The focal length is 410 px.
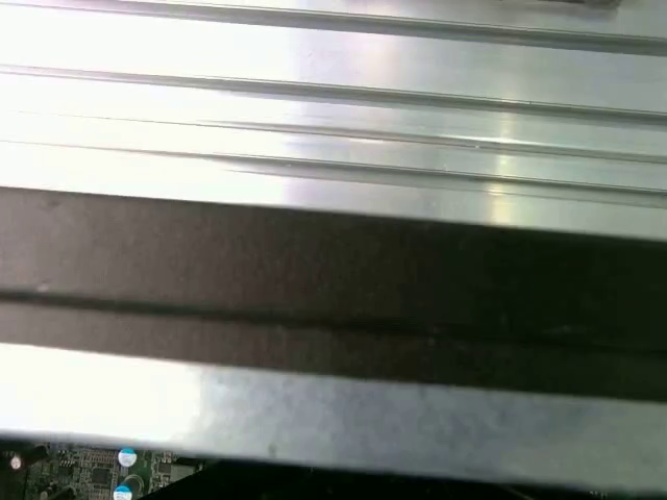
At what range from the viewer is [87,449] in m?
0.18
